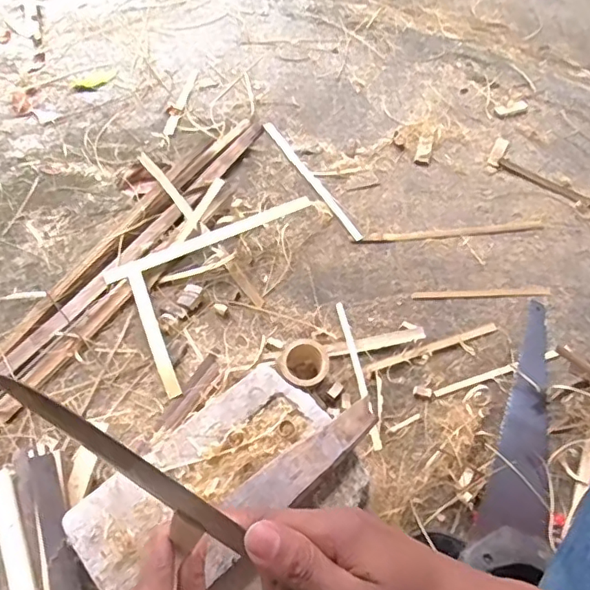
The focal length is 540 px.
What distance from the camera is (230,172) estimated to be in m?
0.98

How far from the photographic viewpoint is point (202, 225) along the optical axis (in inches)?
34.09

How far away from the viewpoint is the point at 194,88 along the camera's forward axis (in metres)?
1.12

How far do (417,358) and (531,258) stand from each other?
0.29m

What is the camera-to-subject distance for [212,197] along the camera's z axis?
88.0cm

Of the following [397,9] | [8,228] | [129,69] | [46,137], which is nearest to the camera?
[8,228]

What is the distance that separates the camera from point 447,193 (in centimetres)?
98.7

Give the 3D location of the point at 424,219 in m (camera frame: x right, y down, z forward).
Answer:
(0.227, -0.133, 0.949)

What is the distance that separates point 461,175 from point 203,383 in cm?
63.0

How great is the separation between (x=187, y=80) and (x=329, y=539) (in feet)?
3.50

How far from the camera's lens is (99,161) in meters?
0.98

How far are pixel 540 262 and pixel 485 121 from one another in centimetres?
36.7

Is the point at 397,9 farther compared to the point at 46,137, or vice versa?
the point at 397,9

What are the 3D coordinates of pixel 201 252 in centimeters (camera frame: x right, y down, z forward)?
(-14.4, -6.5, 83.6)

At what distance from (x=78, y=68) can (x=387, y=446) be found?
988 mm

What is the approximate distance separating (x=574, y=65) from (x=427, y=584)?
142.4 centimetres

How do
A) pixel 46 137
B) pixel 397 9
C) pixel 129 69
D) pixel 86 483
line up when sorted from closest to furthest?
pixel 86 483 → pixel 46 137 → pixel 129 69 → pixel 397 9

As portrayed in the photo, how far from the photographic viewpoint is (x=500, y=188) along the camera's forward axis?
99.9 centimetres

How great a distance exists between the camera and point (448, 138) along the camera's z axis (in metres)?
1.06

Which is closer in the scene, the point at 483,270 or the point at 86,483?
the point at 86,483

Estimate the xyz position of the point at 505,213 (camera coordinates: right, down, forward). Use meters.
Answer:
(0.376, -0.146, 0.966)

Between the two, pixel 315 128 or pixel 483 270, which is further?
pixel 315 128

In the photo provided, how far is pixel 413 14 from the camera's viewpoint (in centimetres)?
137.8
